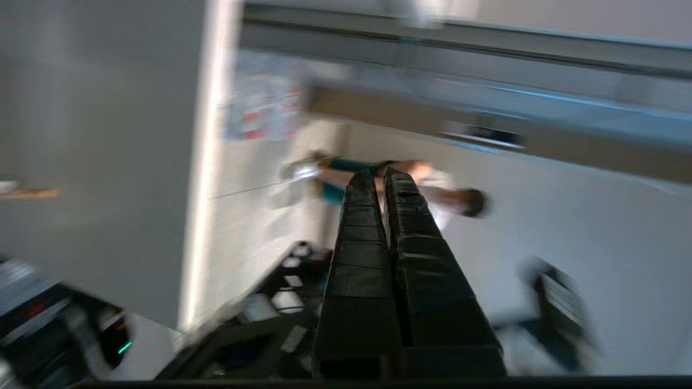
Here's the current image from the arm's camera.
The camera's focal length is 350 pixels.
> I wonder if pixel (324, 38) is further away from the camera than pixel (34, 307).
no
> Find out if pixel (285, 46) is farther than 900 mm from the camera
no
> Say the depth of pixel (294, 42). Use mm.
591
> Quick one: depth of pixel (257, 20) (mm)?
619
